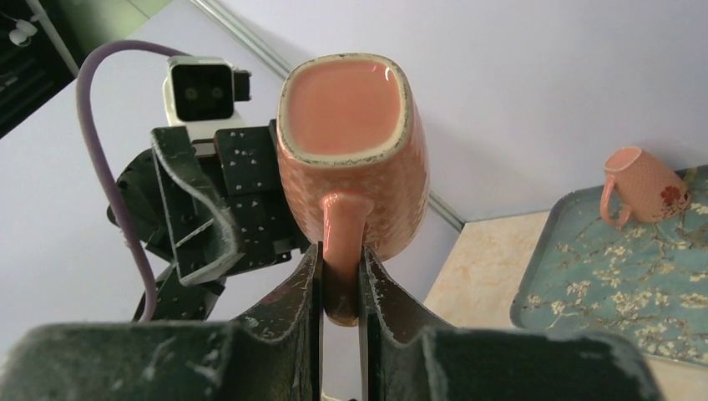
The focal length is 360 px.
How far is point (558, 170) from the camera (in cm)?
69.6
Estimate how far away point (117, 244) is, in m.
0.734
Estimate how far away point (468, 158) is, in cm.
81.7
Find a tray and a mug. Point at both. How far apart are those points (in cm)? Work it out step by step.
Tray: pixel (615, 280), depth ≈ 53.6 cm
Mug: pixel (652, 190), depth ≈ 52.1 cm
Offset in the image plane ≈ 14.1 cm
Depth offset = 53.6 − 52.1 = 1.5 cm
Total distance = √(offset in the image plane² + depth offset²) = √(14.1² + 1.5²) = 14.2 cm
